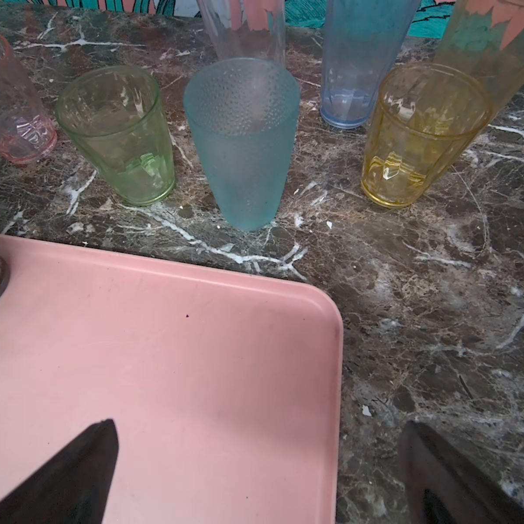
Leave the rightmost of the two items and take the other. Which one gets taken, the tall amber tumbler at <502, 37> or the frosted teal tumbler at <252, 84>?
The frosted teal tumbler.
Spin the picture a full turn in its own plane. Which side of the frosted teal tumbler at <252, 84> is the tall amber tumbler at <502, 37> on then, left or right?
Right.
